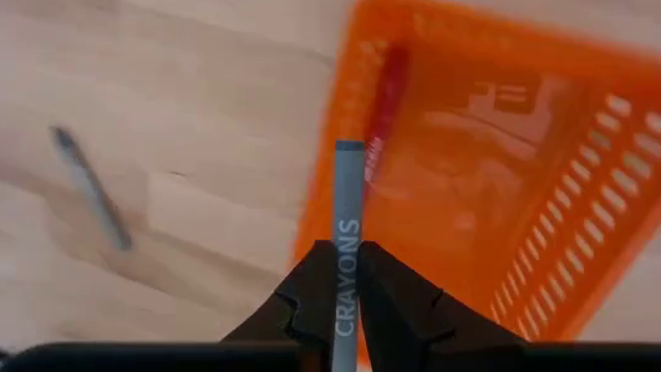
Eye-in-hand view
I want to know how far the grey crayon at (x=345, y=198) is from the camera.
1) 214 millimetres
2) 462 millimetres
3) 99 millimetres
3
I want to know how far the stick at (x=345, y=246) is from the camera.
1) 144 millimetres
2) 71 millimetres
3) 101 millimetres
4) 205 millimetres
3
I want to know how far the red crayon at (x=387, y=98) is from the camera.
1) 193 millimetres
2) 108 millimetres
1
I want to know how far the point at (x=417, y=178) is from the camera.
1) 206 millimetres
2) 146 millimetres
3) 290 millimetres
1
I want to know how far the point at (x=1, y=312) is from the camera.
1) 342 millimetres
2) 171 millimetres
1
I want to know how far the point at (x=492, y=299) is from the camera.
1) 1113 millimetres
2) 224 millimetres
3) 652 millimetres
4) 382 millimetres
2
